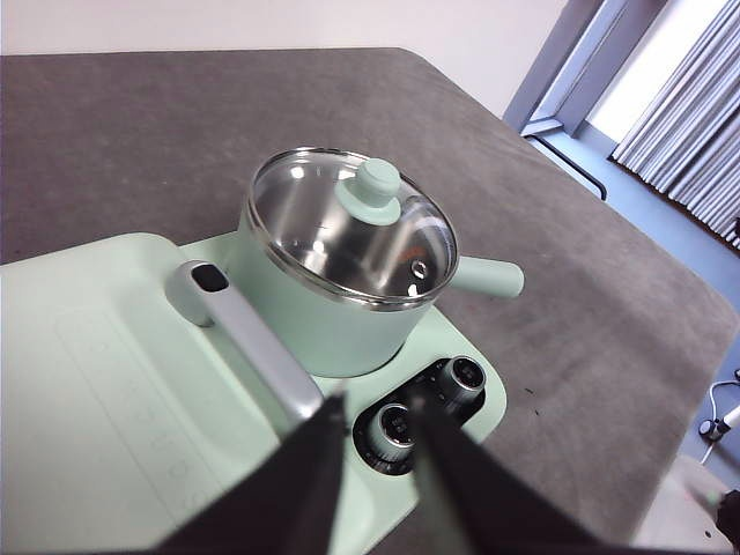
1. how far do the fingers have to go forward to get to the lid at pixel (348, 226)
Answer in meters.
Around 0.239 meters to go.
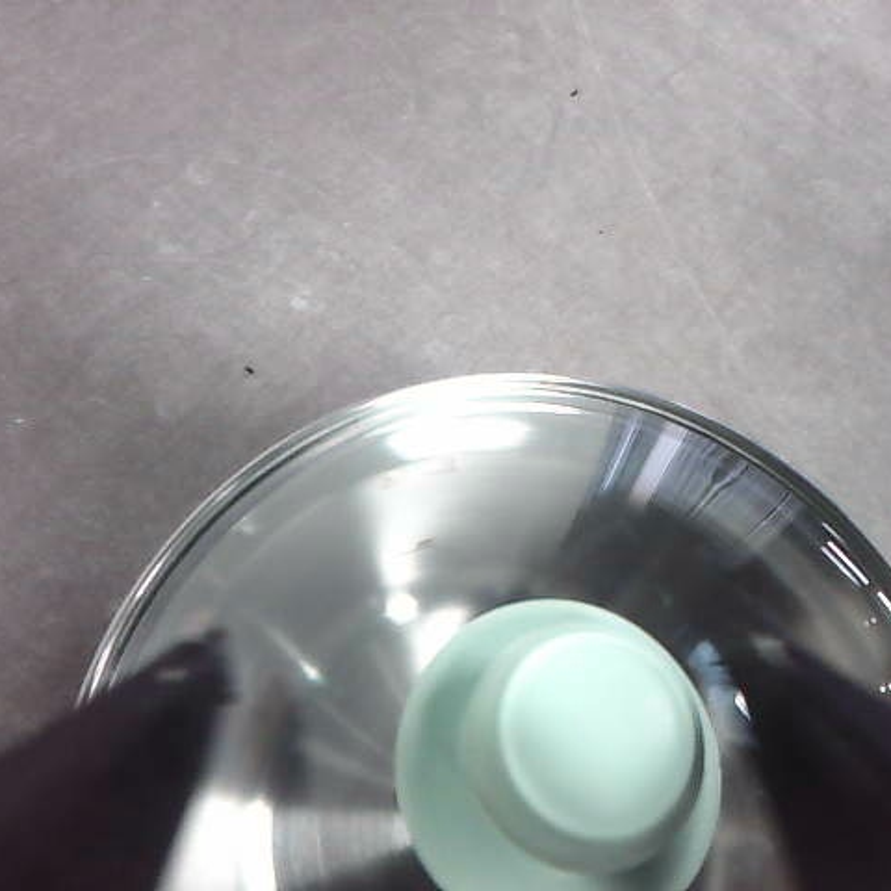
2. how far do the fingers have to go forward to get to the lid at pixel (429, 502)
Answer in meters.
Around 0.045 meters to go.
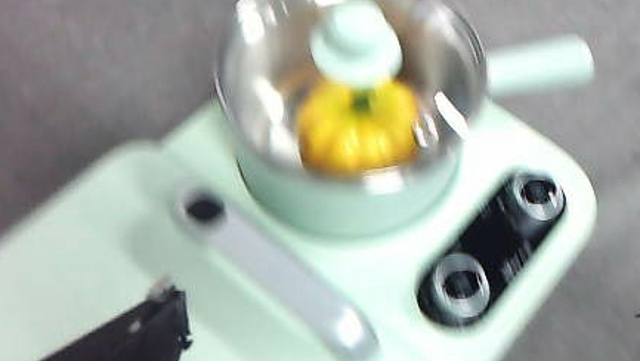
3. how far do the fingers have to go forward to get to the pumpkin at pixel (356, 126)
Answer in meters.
Around 0.282 meters to go.
